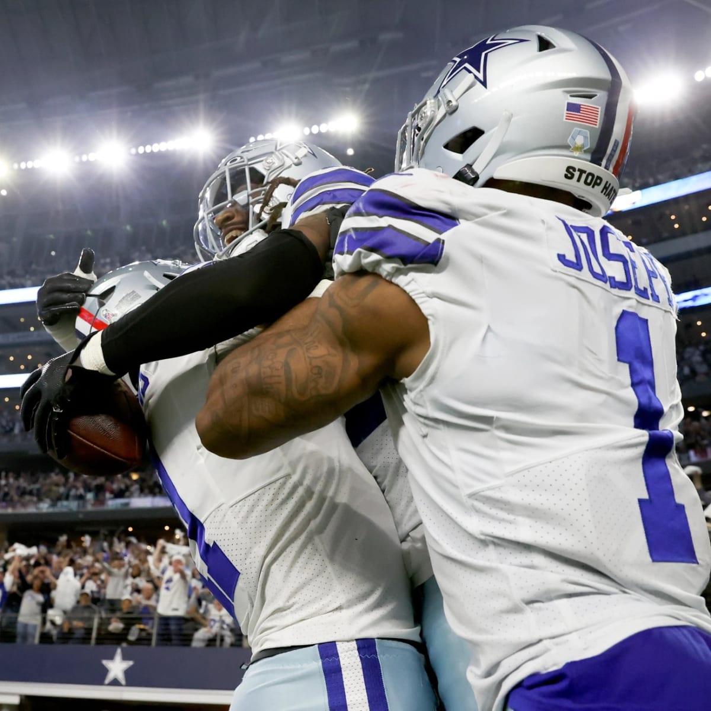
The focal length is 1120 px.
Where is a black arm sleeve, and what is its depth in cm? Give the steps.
Location: (216, 302)
Edge pixels: (105, 355), (316, 253)
Apparent span = sqrt((316 - 105)^2 + (355 - 253)^2) = 234 px
Actual span ≈ 32.8 cm
Distance from the camera = focal length * actual span / apparent span = 1120 * 32.8 / 234 = 157.0 cm
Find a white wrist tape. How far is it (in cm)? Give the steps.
Location: (93, 356)
Edge pixels: (89, 339), (104, 374)
Apparent span = sqrt((104 - 89)^2 + (374 - 339)^2) = 38 px
Actual span ≈ 5.7 cm
Distance from the camera = focal length * actual span / apparent span = 1120 * 5.7 / 38 = 168.0 cm
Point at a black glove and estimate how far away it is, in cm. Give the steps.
Location: (60, 399)
Edge pixels: (35, 438), (89, 336)
Apparent span = sqrt((89 - 35)^2 + (438 - 336)^2) = 115 px
Actual span ≈ 17.4 cm
Distance from the camera = focal length * actual span / apparent span = 1120 * 17.4 / 115 = 169.5 cm
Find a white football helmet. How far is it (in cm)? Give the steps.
Location: (527, 117)
Edge pixels: (408, 117), (632, 114)
Apparent span = sqrt((632 - 408)^2 + (117 - 114)^2) = 224 px
Actual span ≈ 32.7 cm
Distance from the camera = focal length * actual span / apparent span = 1120 * 32.7 / 224 = 163.5 cm
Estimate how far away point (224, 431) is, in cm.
145.2
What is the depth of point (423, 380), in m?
1.376
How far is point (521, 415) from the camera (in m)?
1.335
